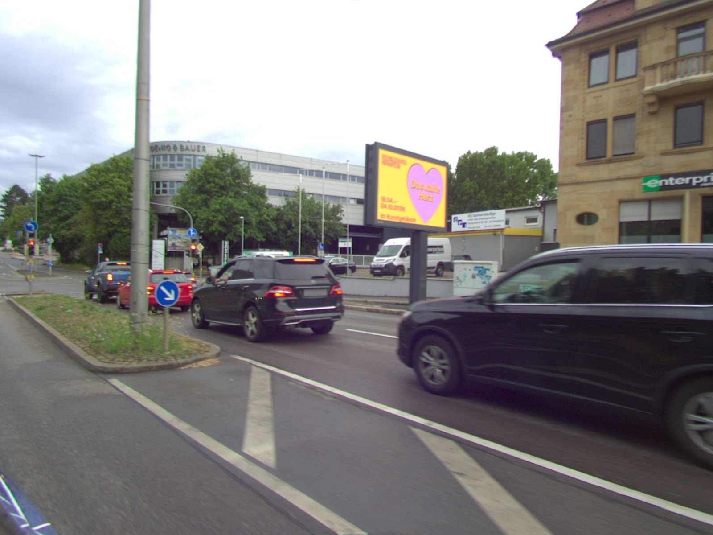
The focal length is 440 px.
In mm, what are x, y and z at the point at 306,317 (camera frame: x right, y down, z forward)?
(-986, 965, 8812)

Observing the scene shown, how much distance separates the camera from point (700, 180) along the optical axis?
16.8m

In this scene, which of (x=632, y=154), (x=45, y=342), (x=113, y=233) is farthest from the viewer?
(x=113, y=233)

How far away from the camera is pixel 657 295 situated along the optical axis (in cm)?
342

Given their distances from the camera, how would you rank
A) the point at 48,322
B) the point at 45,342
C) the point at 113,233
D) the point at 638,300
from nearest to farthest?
1. the point at 638,300
2. the point at 45,342
3. the point at 48,322
4. the point at 113,233

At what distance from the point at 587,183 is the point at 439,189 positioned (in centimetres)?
736

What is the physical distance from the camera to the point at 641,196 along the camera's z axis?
1889 centimetres

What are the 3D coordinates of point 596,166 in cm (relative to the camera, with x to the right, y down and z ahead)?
(1087, -443, 2006)

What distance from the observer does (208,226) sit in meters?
54.2

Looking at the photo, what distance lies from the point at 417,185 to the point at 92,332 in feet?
41.2

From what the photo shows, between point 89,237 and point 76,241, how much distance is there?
785 cm

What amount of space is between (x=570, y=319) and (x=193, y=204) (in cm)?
5513

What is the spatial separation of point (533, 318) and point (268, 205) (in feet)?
193

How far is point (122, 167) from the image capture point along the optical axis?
57.2 m

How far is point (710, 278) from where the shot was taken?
3.27 meters

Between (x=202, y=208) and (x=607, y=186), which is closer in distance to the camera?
(x=607, y=186)

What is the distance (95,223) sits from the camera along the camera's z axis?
59.2 metres

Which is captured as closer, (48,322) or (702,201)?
(48,322)

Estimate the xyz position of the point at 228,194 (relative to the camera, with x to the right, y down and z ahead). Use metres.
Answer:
(-16.38, -9.10, 57.09)

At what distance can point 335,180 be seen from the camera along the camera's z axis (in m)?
70.9

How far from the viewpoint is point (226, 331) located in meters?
10.0

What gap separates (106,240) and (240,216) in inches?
747

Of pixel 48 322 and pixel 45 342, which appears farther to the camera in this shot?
pixel 48 322
